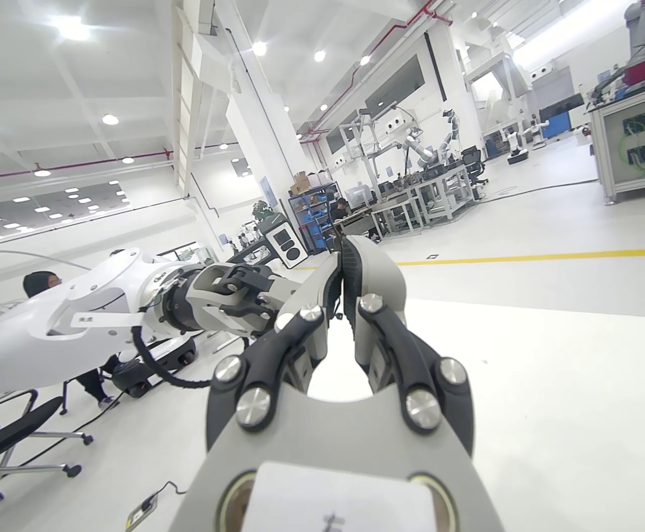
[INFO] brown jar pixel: not in view
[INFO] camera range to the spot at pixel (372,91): 6.83 m
